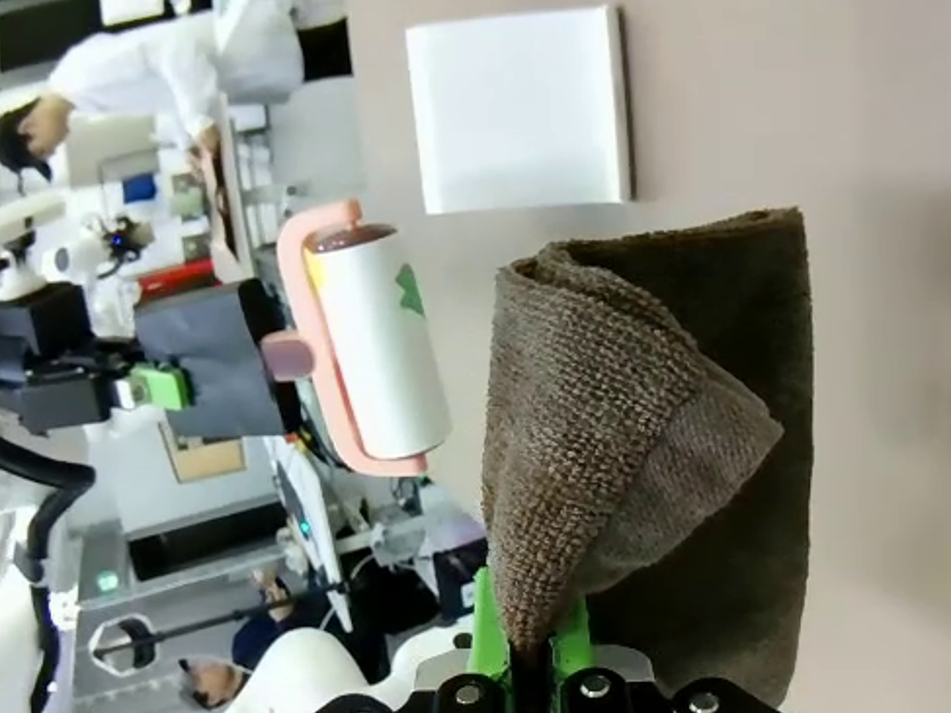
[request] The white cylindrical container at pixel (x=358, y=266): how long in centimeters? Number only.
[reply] 11.4
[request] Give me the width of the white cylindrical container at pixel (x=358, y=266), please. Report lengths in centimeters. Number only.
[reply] 4.5
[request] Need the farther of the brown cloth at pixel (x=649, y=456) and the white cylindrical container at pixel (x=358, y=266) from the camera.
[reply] white cylindrical container
